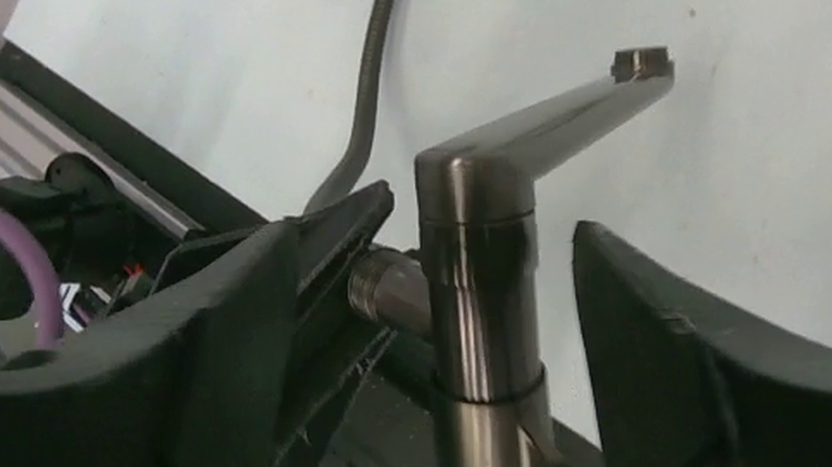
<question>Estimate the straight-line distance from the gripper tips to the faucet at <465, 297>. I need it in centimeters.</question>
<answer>about 1.6 cm</answer>
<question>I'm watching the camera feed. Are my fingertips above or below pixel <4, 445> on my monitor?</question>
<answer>above</answer>
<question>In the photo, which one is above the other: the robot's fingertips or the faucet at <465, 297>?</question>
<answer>the robot's fingertips</answer>
